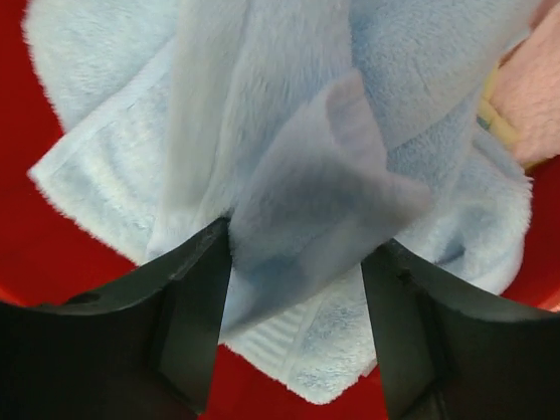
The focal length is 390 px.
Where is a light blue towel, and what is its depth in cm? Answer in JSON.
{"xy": [318, 55], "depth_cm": 11.4}
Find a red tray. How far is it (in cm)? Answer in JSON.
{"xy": [36, 258], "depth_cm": 25.1}
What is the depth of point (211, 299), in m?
0.118
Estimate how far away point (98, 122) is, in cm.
13.9
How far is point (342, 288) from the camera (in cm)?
15.2
